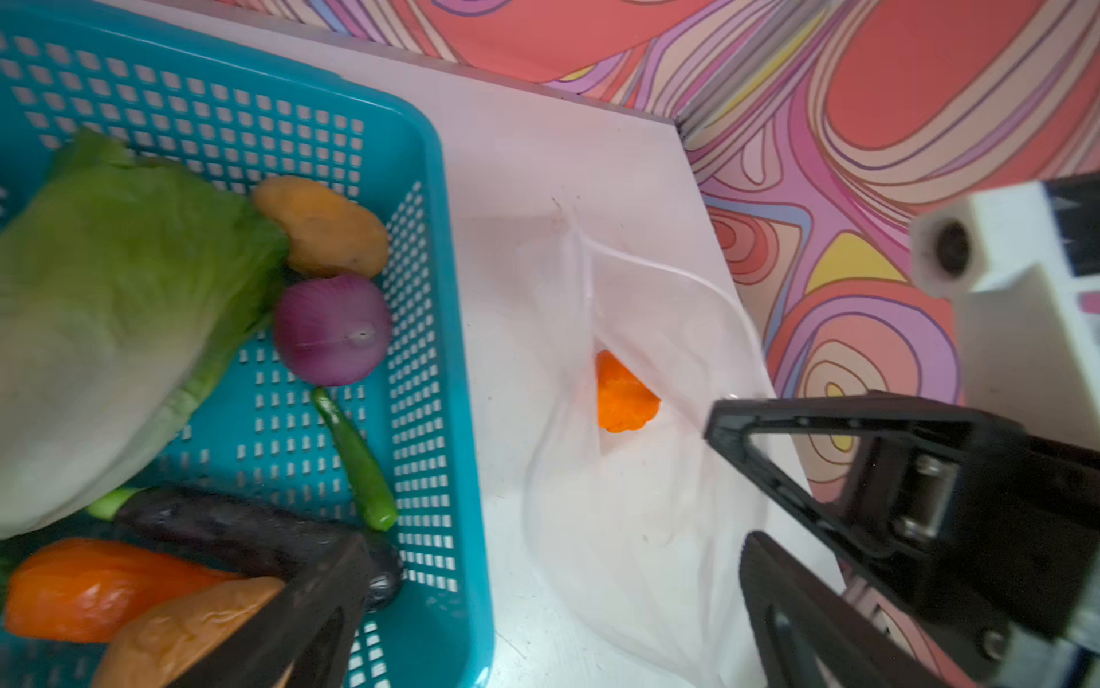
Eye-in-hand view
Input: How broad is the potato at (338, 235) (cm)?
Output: 5.9 centimeters
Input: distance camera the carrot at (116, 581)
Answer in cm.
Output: 18.9 centimeters
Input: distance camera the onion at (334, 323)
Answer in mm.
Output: 244 millimeters
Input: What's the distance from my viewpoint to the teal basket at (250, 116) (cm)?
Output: 24.6 centimeters
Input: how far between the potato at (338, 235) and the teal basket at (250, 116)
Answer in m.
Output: 0.083 meters
